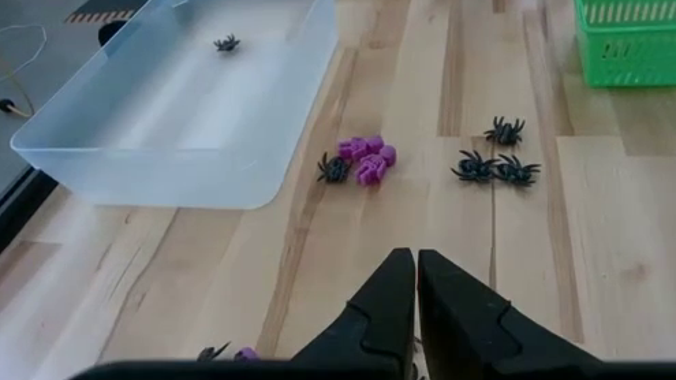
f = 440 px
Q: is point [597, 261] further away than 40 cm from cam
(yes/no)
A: No
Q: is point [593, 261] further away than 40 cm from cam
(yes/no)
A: No
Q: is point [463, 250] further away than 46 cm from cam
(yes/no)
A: No
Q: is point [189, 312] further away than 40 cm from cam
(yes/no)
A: No
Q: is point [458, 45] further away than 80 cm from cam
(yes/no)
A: No
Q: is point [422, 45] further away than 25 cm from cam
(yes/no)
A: Yes
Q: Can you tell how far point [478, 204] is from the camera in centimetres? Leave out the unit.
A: 28.1
